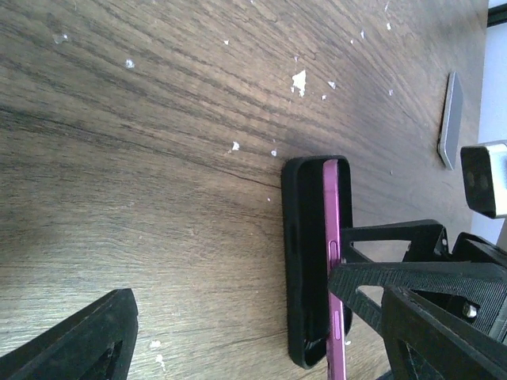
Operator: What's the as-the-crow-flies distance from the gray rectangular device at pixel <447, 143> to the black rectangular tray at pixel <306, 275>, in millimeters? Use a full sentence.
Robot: In the real scene, the gray rectangular device at pixel <447, 143> and the black rectangular tray at pixel <306, 275> are separated by 375 mm, point to point.
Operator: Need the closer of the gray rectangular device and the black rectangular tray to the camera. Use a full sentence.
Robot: When the gray rectangular device and the black rectangular tray are compared by distance to the camera, the closer is the black rectangular tray.
